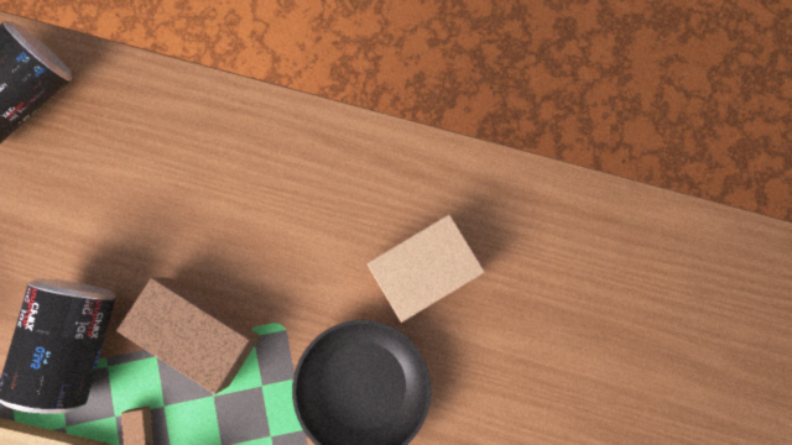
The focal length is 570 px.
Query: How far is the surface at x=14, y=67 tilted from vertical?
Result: roughly 58 deg
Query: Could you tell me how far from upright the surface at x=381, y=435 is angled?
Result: roughly 54 deg
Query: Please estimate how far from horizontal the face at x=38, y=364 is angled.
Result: roughly 13 deg
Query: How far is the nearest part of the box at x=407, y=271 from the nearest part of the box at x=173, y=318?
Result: roughly 13 centimetres
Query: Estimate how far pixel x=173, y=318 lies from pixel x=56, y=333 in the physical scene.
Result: roughly 10 centimetres
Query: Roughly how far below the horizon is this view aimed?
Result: roughly 84 deg
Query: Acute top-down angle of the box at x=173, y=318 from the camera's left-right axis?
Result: roughly 31 deg
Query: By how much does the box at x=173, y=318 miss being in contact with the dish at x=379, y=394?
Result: roughly 5 centimetres
